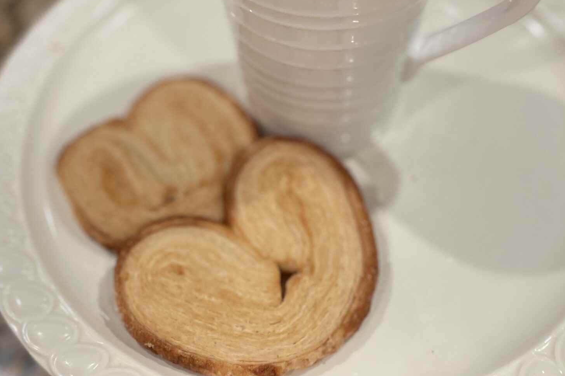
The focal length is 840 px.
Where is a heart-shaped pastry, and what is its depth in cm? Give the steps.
Location: (255, 268)
Endpoints: (139, 342), (362, 203)
Size in the image = sqrt((362 - 139)^2 + (342 - 203)^2) = 263 px
Real size: about 9.2 cm
Depth = focal length * real size / size in the image = 840 * 9.2 / 263 = 29.4 cm
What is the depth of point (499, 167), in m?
0.338
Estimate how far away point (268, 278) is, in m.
0.297
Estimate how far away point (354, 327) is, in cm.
28.9
